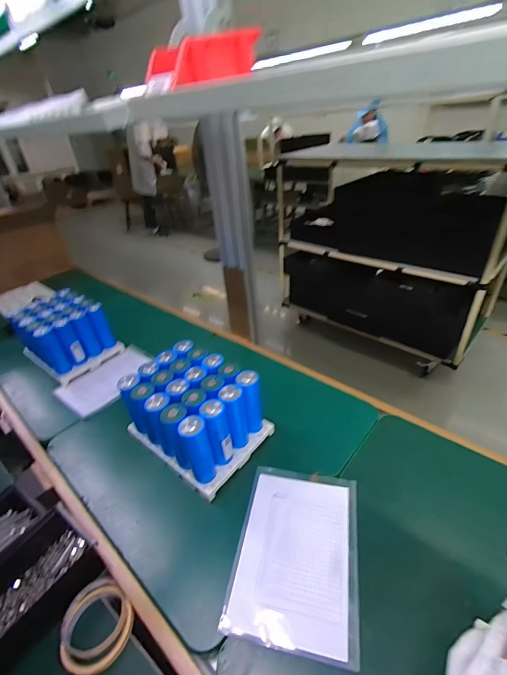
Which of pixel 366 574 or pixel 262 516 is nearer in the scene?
pixel 366 574

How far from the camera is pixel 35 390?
2.725 ft

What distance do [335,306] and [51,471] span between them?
6.408 feet

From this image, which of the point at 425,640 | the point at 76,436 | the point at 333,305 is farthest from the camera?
the point at 333,305

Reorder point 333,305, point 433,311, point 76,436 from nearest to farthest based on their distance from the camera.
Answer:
1. point 76,436
2. point 433,311
3. point 333,305

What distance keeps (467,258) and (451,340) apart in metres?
0.986

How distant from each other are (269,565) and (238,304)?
59.6cm

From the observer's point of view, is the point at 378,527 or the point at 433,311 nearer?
the point at 378,527

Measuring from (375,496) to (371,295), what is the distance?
5.575 feet

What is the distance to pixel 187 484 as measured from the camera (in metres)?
0.576

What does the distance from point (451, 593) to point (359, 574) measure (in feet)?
0.362

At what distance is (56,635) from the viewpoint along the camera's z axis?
0.433m

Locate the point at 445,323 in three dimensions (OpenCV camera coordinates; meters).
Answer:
(1.037, -0.075, 1.745)

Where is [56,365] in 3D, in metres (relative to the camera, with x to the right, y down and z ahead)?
(-0.518, 0.074, 0.851)

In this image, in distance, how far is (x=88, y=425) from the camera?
733 millimetres

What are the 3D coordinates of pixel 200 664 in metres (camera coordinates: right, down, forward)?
(-0.065, 0.401, 0.394)

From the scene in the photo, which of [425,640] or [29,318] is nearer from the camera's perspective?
[425,640]

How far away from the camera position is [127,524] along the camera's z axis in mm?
516

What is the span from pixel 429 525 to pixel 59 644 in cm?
54.1

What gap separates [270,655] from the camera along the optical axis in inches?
14.66

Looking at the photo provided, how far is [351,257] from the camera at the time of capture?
197.6cm

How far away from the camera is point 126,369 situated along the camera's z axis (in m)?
0.926

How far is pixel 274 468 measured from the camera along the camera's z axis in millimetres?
578
